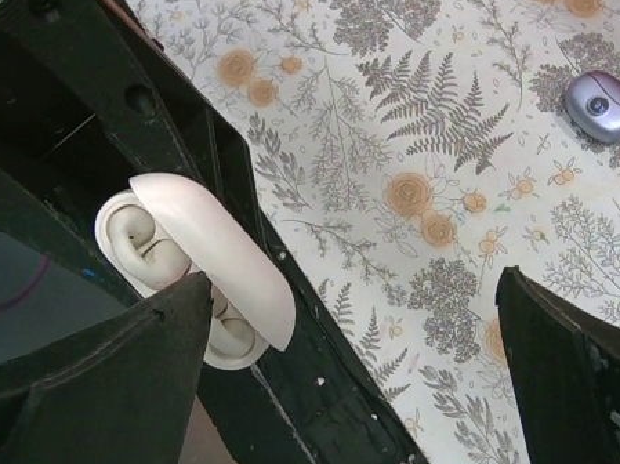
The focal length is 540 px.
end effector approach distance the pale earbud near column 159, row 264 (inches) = 0.5
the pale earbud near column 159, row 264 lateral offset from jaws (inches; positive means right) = -2.4
